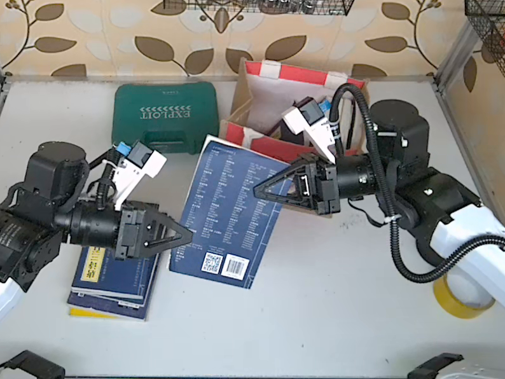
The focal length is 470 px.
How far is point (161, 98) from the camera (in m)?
1.116
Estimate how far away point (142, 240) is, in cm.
58.8
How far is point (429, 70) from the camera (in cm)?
123.3
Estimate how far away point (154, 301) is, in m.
0.867
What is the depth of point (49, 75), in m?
1.254
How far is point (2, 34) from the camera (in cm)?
115.8
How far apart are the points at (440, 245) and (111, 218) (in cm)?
38.4
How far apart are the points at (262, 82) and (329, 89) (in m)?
0.131
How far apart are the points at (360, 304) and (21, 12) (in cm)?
96.1
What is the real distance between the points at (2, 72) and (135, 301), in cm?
73.9
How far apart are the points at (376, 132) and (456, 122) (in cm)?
75.3
